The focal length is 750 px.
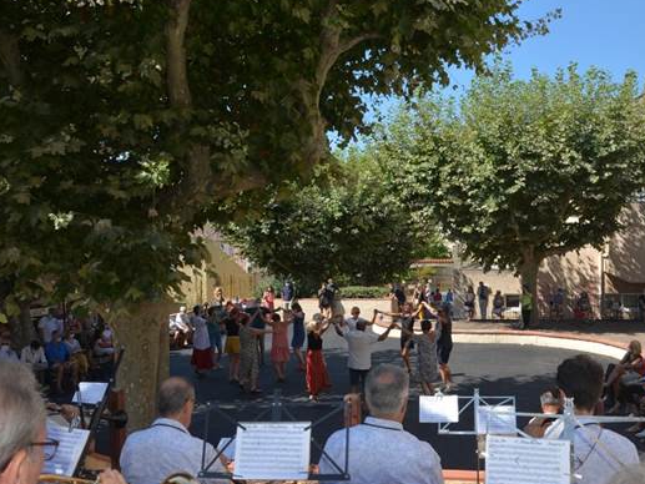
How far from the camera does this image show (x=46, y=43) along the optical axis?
287 inches

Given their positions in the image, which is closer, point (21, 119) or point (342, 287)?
point (21, 119)

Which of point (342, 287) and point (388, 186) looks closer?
point (388, 186)

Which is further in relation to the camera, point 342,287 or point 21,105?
point 342,287

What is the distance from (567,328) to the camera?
23.9m

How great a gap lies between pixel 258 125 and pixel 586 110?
18.3 meters

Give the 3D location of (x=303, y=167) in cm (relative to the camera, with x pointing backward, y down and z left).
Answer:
(-737, -72, 18)

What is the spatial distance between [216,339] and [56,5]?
40.1 ft

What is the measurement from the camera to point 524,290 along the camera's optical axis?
2451 cm

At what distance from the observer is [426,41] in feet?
24.0

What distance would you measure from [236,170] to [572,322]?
868 inches

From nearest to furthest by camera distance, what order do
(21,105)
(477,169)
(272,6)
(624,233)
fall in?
(21,105) < (272,6) < (477,169) < (624,233)

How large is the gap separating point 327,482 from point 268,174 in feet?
12.2

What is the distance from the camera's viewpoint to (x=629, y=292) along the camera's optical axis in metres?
29.7

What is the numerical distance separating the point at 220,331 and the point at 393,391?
49.3 ft

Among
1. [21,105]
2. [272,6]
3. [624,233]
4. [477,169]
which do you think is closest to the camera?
[21,105]

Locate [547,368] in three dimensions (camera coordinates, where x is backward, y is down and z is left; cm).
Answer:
(-1643, 281, -498)

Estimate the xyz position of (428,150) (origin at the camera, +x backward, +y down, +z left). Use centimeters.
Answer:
(-2460, -301, -348)

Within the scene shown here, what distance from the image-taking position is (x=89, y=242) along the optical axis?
6.10m

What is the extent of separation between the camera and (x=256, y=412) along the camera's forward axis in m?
12.5

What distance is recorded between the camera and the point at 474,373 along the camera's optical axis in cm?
1603

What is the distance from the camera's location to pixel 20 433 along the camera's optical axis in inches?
78.8

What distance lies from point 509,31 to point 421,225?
80.4ft
